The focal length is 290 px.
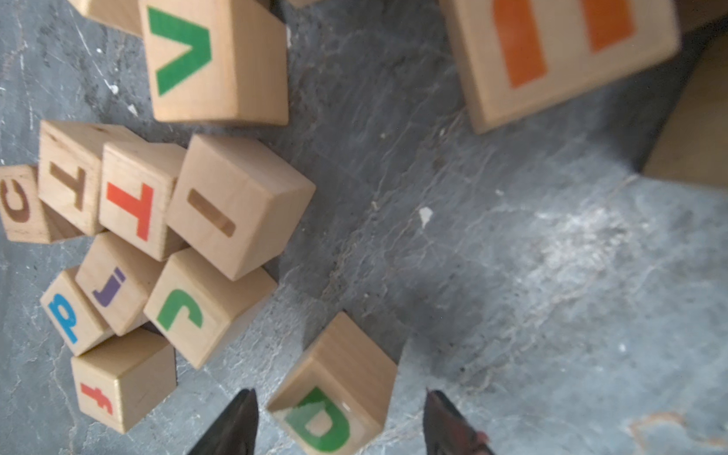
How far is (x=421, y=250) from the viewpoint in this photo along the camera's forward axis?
10.0 cm

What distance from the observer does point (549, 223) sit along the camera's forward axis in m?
0.088

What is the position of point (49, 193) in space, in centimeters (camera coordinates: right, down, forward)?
(-11.8, -1.2, 10.2)

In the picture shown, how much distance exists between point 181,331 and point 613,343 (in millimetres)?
137

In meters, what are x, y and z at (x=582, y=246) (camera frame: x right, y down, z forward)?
(0.061, 0.005, 0.087)

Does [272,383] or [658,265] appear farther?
[272,383]

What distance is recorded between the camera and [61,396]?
19.0 centimetres

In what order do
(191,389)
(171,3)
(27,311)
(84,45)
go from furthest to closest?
(27,311) → (191,389) → (84,45) → (171,3)

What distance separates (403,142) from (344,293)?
5.5 centimetres

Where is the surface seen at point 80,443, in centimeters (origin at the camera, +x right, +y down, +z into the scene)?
(-20.8, 14.7, 19.7)

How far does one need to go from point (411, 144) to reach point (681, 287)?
0.263 ft

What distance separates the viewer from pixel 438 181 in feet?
0.307

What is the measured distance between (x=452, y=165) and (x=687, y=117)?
0.164ft

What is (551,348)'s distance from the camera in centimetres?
9.5

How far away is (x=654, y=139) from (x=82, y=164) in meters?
0.169

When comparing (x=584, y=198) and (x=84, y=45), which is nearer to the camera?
(x=584, y=198)

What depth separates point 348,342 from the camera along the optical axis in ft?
0.329

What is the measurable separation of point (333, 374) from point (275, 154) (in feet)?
0.233

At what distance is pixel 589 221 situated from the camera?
0.281 feet

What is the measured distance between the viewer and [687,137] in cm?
6.8

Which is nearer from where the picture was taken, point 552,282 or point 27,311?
point 552,282

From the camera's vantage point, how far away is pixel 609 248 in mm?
86

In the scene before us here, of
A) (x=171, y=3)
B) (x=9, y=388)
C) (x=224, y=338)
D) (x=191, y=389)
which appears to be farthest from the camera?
(x=9, y=388)
